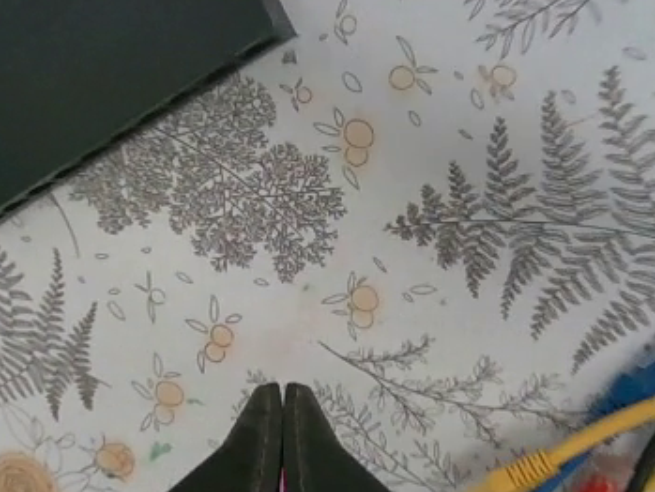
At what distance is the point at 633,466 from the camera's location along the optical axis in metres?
0.257

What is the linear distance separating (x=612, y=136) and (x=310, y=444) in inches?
7.14

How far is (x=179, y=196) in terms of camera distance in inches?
11.40

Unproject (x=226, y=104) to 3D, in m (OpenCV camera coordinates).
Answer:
(-0.038, -0.053, 0.280)

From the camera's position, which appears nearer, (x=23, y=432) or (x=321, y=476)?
(x=321, y=476)

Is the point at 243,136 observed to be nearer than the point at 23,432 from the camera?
Yes

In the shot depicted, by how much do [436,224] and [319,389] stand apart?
0.257 ft

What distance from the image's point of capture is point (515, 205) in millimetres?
258

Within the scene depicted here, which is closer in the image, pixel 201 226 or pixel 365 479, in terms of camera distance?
pixel 365 479

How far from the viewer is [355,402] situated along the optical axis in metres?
0.282

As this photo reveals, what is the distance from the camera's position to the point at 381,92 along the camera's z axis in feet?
0.867

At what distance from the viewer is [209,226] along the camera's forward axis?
288mm

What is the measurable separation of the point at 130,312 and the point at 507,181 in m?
0.158

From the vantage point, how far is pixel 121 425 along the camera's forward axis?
31.2cm

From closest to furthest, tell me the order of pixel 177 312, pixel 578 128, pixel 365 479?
pixel 365 479, pixel 578 128, pixel 177 312

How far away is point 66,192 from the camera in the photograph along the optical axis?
30.2 centimetres

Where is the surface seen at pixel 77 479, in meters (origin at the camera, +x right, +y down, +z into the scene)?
(-0.113, 0.106, 0.322)

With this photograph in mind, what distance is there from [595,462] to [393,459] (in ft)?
0.241

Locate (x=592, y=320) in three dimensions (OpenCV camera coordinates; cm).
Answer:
(9.1, 2.6, 25.6)

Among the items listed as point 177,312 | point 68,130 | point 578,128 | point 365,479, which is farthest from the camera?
point 177,312

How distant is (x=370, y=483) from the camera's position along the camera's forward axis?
9.2 cm

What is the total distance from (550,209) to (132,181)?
0.521ft

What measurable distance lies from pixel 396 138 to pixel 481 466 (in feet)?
0.410
